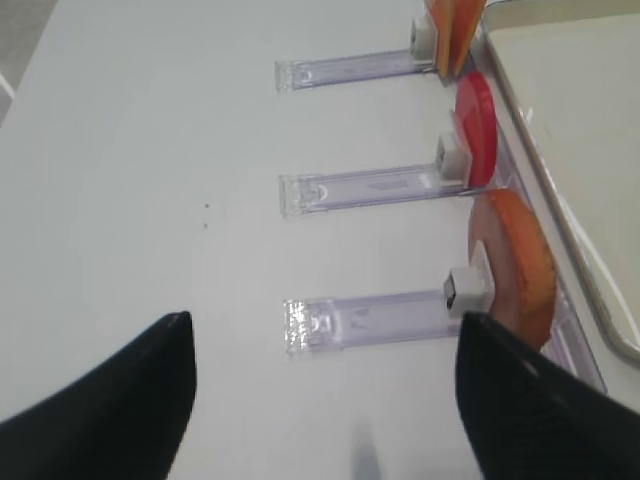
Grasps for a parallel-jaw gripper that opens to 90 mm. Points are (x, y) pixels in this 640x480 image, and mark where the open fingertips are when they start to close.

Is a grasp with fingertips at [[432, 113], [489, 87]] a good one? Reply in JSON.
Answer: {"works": true}

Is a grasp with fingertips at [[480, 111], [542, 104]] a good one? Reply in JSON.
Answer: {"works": false, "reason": "finger_hits_object"}

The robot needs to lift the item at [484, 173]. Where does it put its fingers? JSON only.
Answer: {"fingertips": [[443, 122], [507, 129]]}

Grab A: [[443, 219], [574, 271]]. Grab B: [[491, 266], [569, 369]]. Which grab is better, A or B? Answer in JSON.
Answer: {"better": "A", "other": "finger_hits_object"}

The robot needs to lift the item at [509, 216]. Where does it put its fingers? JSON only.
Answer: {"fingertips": [[446, 249], [582, 274]]}

